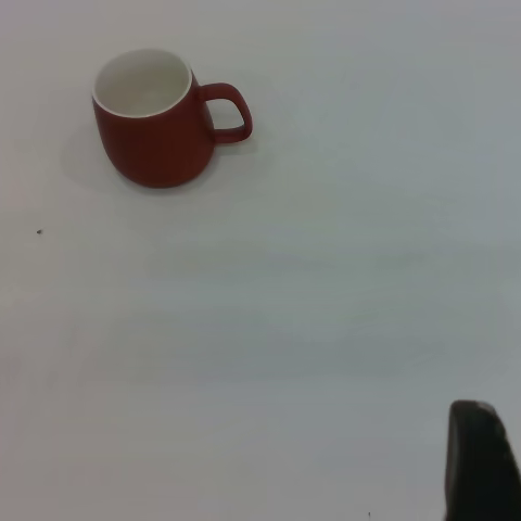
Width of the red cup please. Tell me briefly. I'd estimate 0.090 meters.
